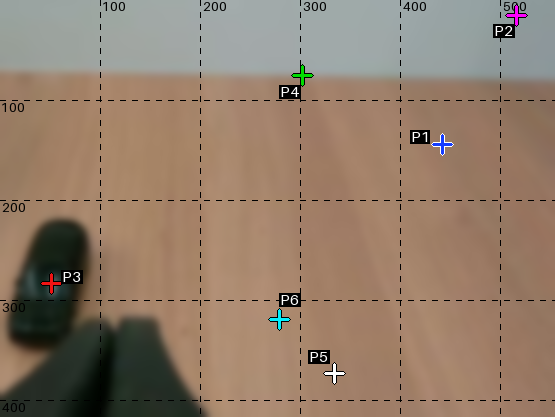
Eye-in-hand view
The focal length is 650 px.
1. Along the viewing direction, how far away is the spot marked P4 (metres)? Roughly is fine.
approximately 0.48m
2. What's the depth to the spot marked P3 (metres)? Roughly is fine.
approximately 0.27m
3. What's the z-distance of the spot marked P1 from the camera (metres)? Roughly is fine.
approximately 0.43m
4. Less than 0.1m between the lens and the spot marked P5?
no
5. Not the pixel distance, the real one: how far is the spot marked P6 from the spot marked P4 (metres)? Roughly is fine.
approximately 0.24m
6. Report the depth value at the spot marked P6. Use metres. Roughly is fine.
approximately 0.29m
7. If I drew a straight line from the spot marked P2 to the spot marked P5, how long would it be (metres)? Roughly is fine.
approximately 0.33m
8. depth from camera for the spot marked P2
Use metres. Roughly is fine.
approximately 0.48m
